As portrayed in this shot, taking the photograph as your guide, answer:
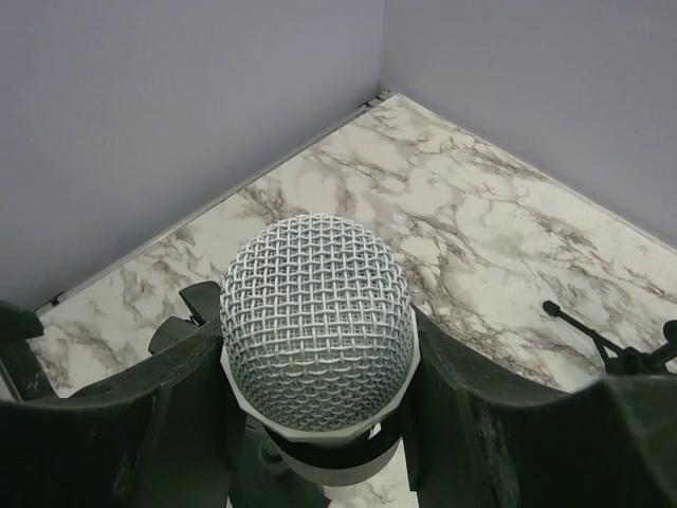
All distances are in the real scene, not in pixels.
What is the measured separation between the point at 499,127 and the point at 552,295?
0.301 meters

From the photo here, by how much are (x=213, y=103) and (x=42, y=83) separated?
0.664ft

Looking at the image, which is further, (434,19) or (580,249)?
(434,19)

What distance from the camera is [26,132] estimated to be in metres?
0.427

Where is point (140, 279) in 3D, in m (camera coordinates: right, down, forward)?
(-0.267, 0.031, 0.548)

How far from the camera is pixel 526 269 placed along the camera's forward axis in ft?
1.825

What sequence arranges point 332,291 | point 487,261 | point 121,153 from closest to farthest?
point 332,291
point 121,153
point 487,261

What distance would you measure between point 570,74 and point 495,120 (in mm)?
138

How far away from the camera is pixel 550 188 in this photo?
2.099 feet

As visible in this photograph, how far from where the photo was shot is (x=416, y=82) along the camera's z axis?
0.751 metres

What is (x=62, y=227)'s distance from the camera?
51.5 centimetres

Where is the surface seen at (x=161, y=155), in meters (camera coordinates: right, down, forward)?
(-0.242, -0.136, 0.556)

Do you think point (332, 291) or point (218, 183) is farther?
point (218, 183)

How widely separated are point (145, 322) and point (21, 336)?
1.089ft

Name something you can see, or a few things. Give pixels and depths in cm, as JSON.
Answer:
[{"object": "microphone", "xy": [315, 319], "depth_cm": 9.0}]

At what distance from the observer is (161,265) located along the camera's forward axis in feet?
1.842

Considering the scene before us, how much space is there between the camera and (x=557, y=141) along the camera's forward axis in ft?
2.030

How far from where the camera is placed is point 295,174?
659 millimetres
